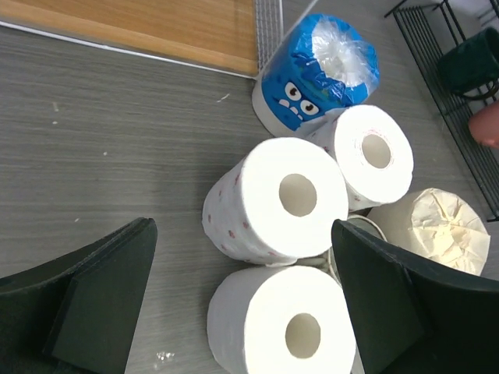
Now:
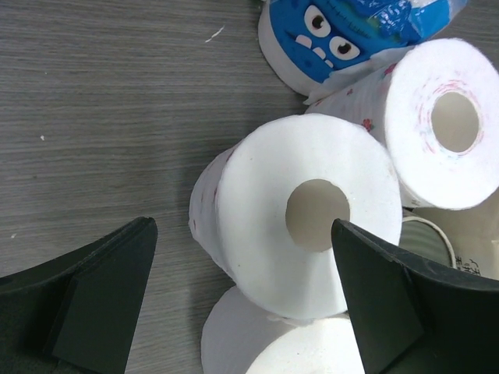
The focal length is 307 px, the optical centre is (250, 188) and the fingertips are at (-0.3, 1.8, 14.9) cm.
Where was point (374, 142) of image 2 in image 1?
[330, 157]
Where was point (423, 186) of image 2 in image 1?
[361, 186]
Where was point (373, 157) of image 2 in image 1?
[329, 165]
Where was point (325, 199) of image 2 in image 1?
[302, 186]
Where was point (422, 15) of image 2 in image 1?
[352, 91]
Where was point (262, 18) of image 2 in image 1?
[255, 89]
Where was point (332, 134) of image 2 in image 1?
[305, 149]
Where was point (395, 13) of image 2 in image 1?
[337, 88]
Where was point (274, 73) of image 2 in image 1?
[262, 125]
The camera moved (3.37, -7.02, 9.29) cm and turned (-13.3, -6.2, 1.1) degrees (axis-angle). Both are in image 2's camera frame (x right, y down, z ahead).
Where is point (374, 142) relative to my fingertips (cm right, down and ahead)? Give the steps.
Match in image 1: (330, 157)
Lens distortion: small
Without the rotation = (330, 157) rotated by (13.3, 6.2, -1.1) degrees = (371, 77)
Disparity in y = 77 - 142 = -65 px
Pixels from centre = 77 - 188 = -111 px
Depth = (focal length * move down - pixels from centre * move ahead) / disparity = (307 * (-7.02) - (-111) * 9.29) / (-65) = (-2155.14 - (-1031.19)) / (-65) = -1123.95 / (-65) = 17.3 cm
Right of the camera = (x - centre x) * depth / focal length = (374 - 250) * 17.3 / 307 = 7.0 cm
Down from the camera = (y - centre y) * depth / focal length = (142 - 188) * 17.3 / 307 = -2.6 cm
Offset = (right, down, depth) - fingertips = (7.0, -2.6, 17.3) - (-0.3, 1.8, 14.9) = (7.3, -4.4, 2.4) cm
Would the fingertips close on that exact spot? no
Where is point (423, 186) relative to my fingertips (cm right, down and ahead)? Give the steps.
Match in image 1: (361, 186)
Lens distortion: small
Without the rotation = (361, 186) rotated by (13.3, 6.2, -1.1) degrees = (404, 109)
Disparity in y = 109 - 186 = -77 px
Pixels from centre = 109 - 188 = -79 px
Depth = (focal length * move down - pixels from centre * move ahead) / disparity = (307 * (-7.02) - (-79) * 9.29) / (-77) = (-2155.14 - (-733.91)) / (-77) = -1421.23 / (-77) = 18.5 cm
Right of the camera = (x - centre x) * depth / focal length = (423 - 250) * 18.5 / 307 = 10.4 cm
Down from the camera = (y - centre y) * depth / focal length = (186 - 188) * 18.5 / 307 = -0.1 cm
Offset = (right, down, depth) - fingertips = (10.4, -0.1, 18.5) - (-0.3, 1.8, 14.9) = (10.7, -1.9, 3.6) cm
Would the fingertips close on that exact spot? no
